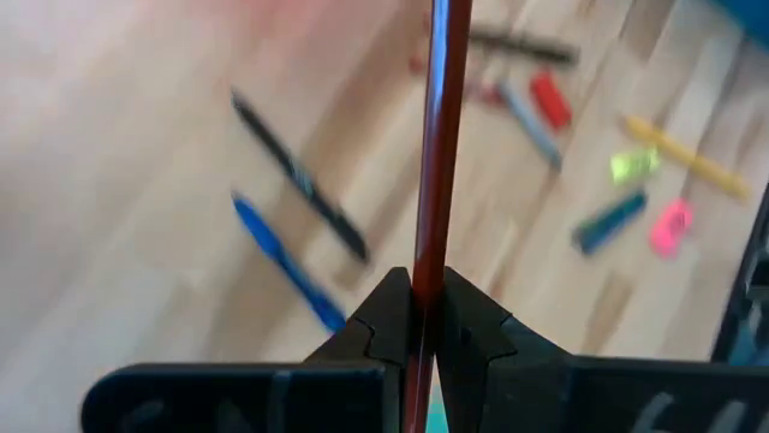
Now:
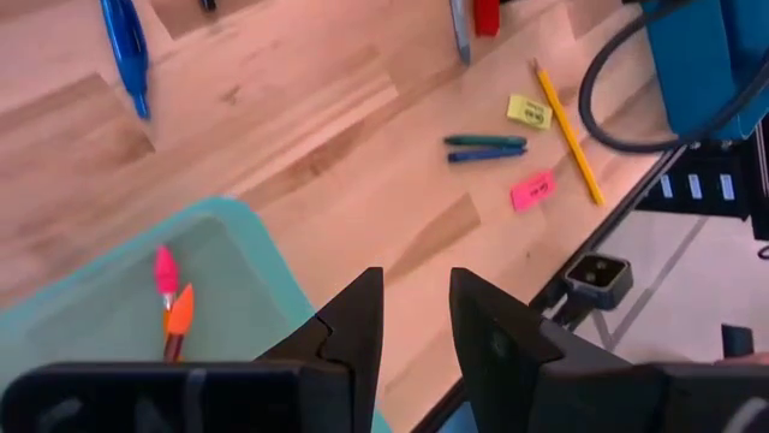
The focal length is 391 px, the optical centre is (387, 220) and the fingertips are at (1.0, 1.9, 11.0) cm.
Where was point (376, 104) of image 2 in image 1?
[506, 244]
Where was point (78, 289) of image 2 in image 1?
out of view
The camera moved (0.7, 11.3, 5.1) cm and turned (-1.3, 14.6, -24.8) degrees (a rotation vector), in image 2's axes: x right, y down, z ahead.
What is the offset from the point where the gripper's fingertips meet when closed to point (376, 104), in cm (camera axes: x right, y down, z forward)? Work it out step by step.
In image 1: (506, 244)
Lens distortion: small
Corrected for the turn = (506, 244) rotated by (1.3, -14.6, 24.8) degrees = (388, 260)
Disparity in y = 260 - 104 = 156 px
Pixels from centre = 260 - 220 = 40 px
Depth = (focal length × move down - pixels from centre × move ahead) / disparity = (391 × 11.3 - 40 × 5.1) / 156 = (4418.3 - 204) / 156 = 4214.3 / 156 = 27.0 cm
Right of the camera = (x - centre x) × depth / focal length = (376 - 387) × 27.0 / 391 = -0.8 cm
Down from the camera = (y - centre y) × depth / focal length = (104 - 220) × 27.0 / 391 = -8.0 cm
From the fingertips = (right, down, depth) - fingertips = (-0.8, -8.0, 27.0) - (1.0, 1.9, 11.0) = (-1.8, -9.9, 16.0) cm
Between the fingers? no
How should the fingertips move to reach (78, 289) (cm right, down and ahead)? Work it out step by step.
In image 1: out of view, so can't triangulate
Depth by eye ≈ 19.2 cm
Right of the camera ≈ -15.4 cm
Down from the camera ≈ 3.4 cm
From the fingertips = (right, down, depth) - fingertips = (-15.4, 3.4, 19.2) - (1.0, 1.9, 11.0) = (-16.4, 1.5, 8.2) cm
Between the fingers? no
